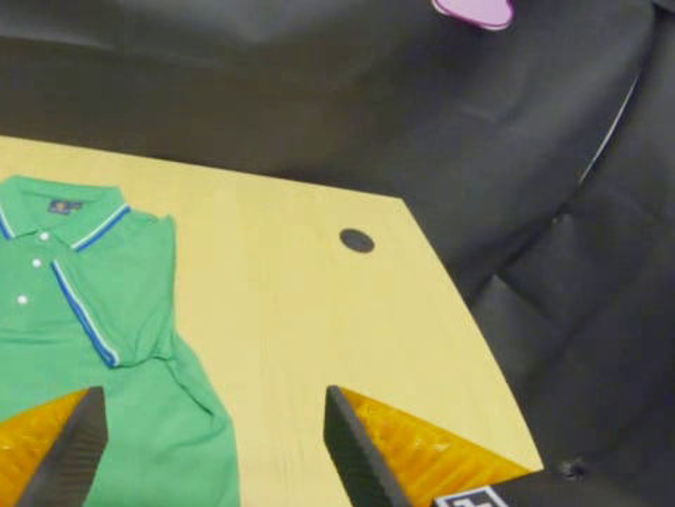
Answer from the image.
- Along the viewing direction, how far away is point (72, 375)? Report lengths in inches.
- 12.6 inches.
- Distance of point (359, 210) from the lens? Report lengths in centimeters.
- 74.3 centimeters.
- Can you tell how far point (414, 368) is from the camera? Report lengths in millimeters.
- 491 millimeters.
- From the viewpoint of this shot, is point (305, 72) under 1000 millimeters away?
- Yes.
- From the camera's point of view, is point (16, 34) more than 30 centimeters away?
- Yes.
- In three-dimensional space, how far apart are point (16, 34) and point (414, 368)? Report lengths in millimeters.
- 706 millimeters.
